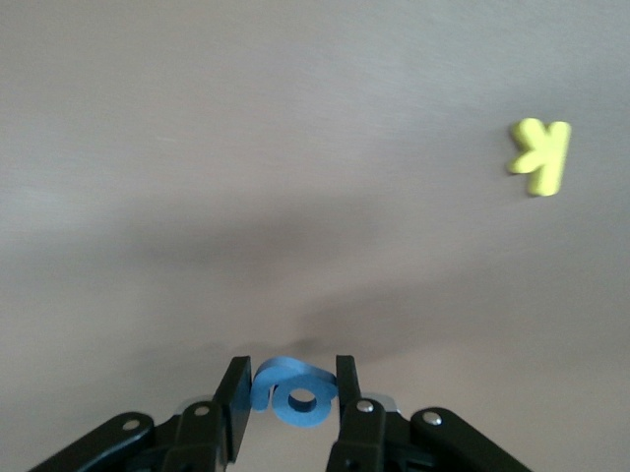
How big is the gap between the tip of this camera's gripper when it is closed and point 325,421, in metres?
0.06

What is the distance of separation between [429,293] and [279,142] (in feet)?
0.34

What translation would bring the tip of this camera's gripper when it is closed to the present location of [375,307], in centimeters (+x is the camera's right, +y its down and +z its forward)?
(4.0, -2.4, 2.9)

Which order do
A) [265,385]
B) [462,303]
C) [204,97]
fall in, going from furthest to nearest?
[462,303] → [204,97] → [265,385]

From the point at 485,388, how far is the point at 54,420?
231mm

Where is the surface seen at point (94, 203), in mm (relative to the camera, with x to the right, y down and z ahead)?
(-105, -16, 178)

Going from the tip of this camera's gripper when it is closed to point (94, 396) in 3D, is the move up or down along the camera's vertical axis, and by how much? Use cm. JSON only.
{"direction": "down", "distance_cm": 2.4}

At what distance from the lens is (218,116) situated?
0.17 metres

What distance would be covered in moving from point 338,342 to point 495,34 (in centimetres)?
16.4

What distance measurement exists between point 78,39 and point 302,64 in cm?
9.8

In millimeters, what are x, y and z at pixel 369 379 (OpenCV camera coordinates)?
(28, 75, 201)

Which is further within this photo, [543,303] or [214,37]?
[543,303]

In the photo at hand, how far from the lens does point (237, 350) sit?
0.641 ft

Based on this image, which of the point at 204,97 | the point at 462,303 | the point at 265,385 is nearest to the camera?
the point at 265,385

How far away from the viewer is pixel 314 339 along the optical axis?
0.20m

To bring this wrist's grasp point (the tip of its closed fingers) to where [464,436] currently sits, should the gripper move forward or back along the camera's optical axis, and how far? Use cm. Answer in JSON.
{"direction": "back", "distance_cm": 6.4}

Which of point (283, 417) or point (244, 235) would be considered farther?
point (244, 235)

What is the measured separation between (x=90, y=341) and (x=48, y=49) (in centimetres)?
13.8

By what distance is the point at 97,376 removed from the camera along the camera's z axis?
196 millimetres

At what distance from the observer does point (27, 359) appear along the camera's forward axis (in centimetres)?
19.3

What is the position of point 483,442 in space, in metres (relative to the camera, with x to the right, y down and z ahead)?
(0.043, 0.053, 0.098)

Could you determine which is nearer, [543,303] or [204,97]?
[204,97]

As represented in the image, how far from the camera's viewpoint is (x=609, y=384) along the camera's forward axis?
20.7cm

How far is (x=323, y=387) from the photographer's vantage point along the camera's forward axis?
0.15 metres

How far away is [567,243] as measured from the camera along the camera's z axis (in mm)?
190

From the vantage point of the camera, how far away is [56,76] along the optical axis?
0.17 metres

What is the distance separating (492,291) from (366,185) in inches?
3.36
